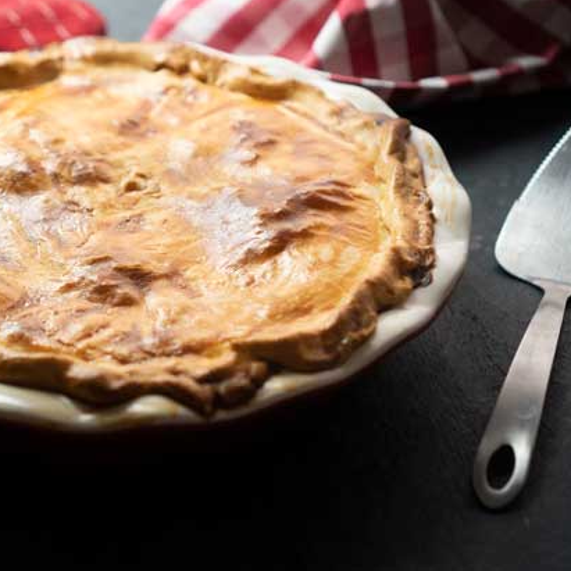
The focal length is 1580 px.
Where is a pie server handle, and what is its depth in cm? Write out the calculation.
Position in the image: (521, 403)
Edge pixels: (488, 506), (557, 284)
Size in pixels = sqrt((557 - 488)^2 + (506 - 284)^2) = 232 px
True size: about 8.6 cm
Distance from the camera = focal length * true size / size in pixels = 1580 * 8.6 / 232 = 58.6 cm
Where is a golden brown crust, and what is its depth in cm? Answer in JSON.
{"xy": [47, 357], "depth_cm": 54.0}
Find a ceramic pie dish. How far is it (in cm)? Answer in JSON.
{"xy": [109, 235], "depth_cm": 61.8}
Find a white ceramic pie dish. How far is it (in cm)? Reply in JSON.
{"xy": [136, 409], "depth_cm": 52.8}
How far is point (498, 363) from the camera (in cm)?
62.9
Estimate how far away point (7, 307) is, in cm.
57.8
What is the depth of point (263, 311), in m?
0.570
